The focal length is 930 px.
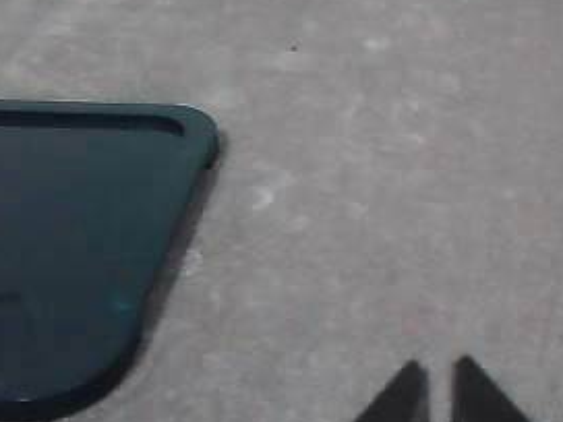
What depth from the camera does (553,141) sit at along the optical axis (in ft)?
1.230

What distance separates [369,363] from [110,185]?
0.429 ft

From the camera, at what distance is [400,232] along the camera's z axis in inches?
13.08

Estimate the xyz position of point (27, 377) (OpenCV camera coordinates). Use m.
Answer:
(-0.070, 0.047, 0.282)

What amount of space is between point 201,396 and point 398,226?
98mm

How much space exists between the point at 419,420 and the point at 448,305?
0.200 m

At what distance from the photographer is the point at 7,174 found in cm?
37.0

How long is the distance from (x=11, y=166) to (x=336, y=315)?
0.149 metres

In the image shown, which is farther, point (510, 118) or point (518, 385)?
point (510, 118)

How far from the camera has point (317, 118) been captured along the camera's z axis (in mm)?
400

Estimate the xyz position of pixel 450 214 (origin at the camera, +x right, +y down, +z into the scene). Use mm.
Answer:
(62, 1, 340)

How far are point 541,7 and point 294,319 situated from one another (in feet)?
0.875

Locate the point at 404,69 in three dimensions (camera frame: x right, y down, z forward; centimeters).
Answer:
(5.7, -6.6, 43.1)

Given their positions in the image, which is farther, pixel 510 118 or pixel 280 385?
pixel 510 118

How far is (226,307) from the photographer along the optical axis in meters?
0.307

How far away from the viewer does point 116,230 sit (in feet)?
1.108

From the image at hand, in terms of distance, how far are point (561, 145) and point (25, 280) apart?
0.681 feet

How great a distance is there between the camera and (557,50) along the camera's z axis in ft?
1.445

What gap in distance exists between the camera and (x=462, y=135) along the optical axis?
383 mm

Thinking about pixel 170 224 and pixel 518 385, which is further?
pixel 170 224

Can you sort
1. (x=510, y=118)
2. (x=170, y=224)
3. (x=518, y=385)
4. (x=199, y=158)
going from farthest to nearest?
(x=510, y=118)
(x=199, y=158)
(x=170, y=224)
(x=518, y=385)

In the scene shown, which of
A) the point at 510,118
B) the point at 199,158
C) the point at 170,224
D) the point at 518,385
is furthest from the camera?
the point at 510,118

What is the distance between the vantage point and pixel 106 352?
287 mm
